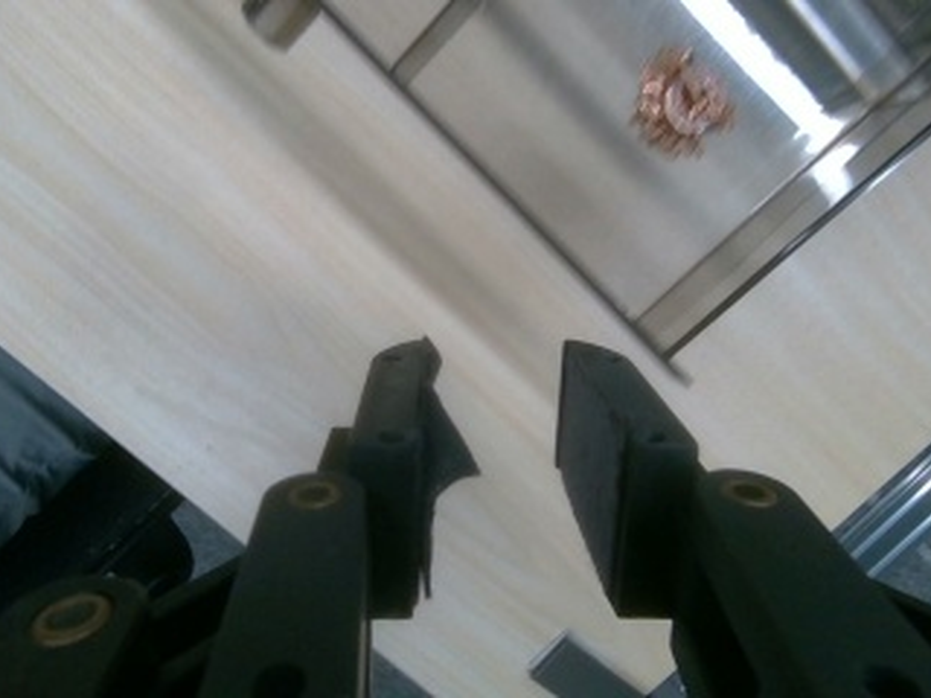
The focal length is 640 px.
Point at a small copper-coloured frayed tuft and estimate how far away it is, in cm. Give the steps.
Location: (673, 77)
Edge pixels: (641, 137), (711, 72)
Apparent size = sqrt((711 - 641)^2 + (137 - 72)^2) = 96 px
Actual size: about 2.8 cm
Distance from the camera = focal length * actual size / apparent size = 640 * 2.8 / 96 = 18.7 cm
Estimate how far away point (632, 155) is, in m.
0.20
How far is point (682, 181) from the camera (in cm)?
19.6
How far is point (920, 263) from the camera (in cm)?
20.1
